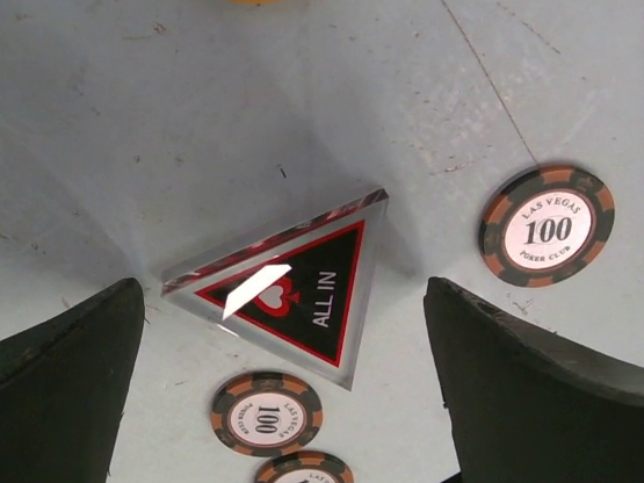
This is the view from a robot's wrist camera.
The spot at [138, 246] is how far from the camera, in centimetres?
14.2 centimetres, roughly.
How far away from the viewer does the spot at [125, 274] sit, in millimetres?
It's 146 millimetres away.
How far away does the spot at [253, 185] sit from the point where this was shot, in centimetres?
I'd estimate 13.7 centimetres.
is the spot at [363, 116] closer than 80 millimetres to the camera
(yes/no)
No
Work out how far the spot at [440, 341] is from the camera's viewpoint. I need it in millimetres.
Depth: 139 millimetres.
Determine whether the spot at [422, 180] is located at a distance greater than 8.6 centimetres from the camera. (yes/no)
Yes
